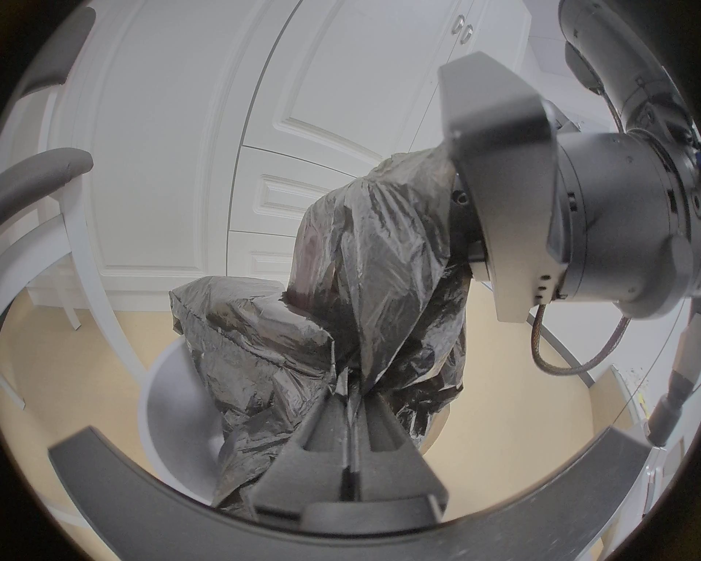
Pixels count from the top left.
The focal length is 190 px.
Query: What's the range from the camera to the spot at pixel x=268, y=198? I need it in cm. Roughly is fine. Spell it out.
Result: Thirty-eight centimetres.
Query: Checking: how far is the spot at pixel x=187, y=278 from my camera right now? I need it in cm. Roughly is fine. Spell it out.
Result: Thirty-eight centimetres.
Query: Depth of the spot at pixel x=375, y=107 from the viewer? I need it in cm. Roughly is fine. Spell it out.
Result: Thirty-four centimetres.
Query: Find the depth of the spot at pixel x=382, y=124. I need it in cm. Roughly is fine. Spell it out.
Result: Thirty-seven centimetres.
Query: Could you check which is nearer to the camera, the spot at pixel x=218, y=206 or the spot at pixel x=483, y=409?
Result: The spot at pixel x=218, y=206.
